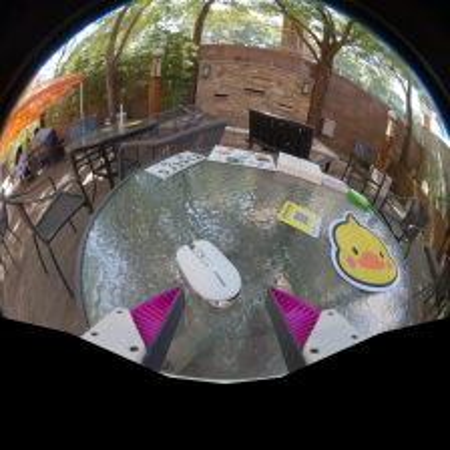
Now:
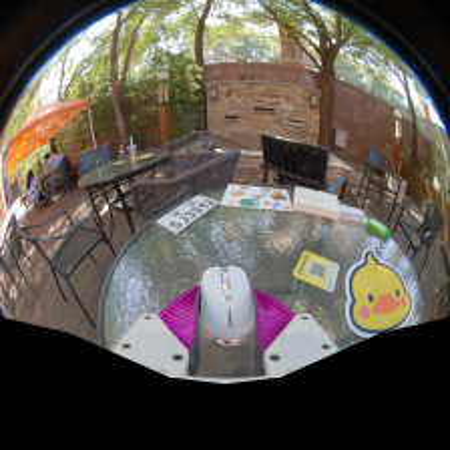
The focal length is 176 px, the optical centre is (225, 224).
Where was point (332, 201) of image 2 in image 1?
[314, 169]
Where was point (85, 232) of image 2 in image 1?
[68, 197]
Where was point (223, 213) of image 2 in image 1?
[210, 168]
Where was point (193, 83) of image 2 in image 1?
[187, 60]
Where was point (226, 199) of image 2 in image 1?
[212, 156]
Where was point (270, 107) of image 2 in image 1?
[260, 89]
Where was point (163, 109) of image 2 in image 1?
[154, 83]
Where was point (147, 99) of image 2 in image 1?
[139, 73]
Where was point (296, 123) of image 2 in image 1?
[285, 107]
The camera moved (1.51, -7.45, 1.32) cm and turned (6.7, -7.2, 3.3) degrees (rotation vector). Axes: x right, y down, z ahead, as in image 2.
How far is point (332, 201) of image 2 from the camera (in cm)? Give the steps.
In image 1: (314, 169)
Lens distortion: too large to triangulate
Depth ≈ 47.9 cm
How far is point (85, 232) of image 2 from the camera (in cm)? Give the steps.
In image 1: (68, 197)
Lens distortion: too large to triangulate
Depth ≈ 97.2 cm
